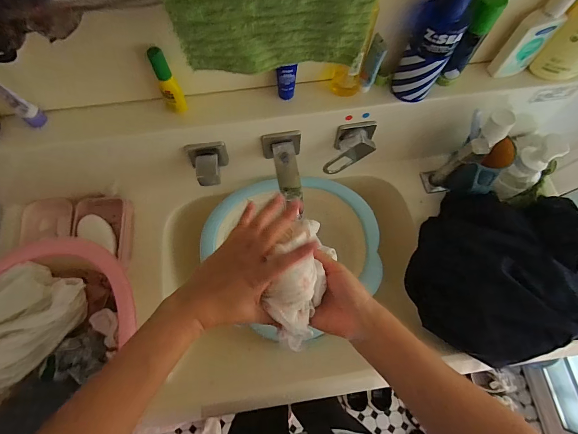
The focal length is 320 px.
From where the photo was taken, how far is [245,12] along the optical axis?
0.856 feet

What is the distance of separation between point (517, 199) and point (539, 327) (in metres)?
0.211

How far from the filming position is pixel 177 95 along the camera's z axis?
418mm

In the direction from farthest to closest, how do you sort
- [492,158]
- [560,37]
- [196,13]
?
[492,158]
[560,37]
[196,13]

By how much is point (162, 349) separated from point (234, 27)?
0.987 feet

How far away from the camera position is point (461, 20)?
353 mm

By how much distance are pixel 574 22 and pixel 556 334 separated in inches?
16.31

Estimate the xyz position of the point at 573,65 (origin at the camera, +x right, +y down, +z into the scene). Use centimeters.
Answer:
(39.9, -21.3, 44.6)

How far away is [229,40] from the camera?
28.3 cm

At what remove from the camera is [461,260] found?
1.679ft

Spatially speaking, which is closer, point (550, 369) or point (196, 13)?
point (196, 13)

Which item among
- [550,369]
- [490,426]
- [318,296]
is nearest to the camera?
[490,426]

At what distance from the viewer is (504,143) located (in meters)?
0.499

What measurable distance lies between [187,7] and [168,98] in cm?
19.0

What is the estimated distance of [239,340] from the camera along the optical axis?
711 millimetres

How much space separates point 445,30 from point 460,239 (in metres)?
0.310

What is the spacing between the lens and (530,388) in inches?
49.09

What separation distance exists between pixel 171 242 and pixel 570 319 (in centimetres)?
61.0

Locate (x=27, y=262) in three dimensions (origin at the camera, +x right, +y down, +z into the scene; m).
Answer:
(-0.367, 0.063, 0.440)

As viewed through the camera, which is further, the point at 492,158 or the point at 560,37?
the point at 492,158

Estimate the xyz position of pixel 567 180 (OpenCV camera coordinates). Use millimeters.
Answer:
(903, -123, 1055)

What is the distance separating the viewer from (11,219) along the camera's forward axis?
519mm

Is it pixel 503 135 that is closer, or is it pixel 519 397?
pixel 503 135
